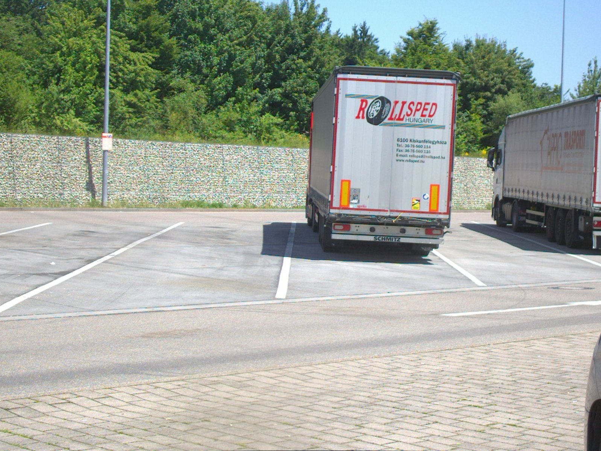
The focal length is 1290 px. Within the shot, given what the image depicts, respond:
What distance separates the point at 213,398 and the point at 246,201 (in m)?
44.0

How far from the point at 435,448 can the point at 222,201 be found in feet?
145

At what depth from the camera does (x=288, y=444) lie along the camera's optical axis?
729 centimetres

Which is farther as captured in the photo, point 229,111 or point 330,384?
point 229,111

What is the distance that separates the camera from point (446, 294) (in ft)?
67.0

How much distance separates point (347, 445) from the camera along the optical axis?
735cm

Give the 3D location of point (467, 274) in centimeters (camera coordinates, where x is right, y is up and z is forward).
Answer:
(319, -94, 2457)

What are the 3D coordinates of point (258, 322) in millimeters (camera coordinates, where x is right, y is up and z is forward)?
(-493, -1147, 15298)

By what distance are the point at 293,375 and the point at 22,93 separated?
40.7 meters

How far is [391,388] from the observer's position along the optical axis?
934 cm

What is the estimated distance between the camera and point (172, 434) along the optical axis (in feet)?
24.6

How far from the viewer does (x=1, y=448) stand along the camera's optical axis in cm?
696

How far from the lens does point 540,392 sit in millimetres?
9383

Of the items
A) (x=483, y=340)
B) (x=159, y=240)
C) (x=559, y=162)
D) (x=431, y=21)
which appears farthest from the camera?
(x=431, y=21)

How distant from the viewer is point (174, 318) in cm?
1563

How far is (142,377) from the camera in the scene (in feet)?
34.1

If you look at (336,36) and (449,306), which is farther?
(336,36)

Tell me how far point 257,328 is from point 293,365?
11.2 ft

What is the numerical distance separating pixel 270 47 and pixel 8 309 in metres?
43.5

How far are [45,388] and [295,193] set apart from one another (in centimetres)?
4574

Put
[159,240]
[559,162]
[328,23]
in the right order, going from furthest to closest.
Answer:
1. [328,23]
2. [559,162]
3. [159,240]

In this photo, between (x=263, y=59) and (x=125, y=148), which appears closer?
(x=125, y=148)

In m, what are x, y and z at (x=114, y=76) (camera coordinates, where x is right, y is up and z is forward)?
(-7.58, 6.05, 52.52)
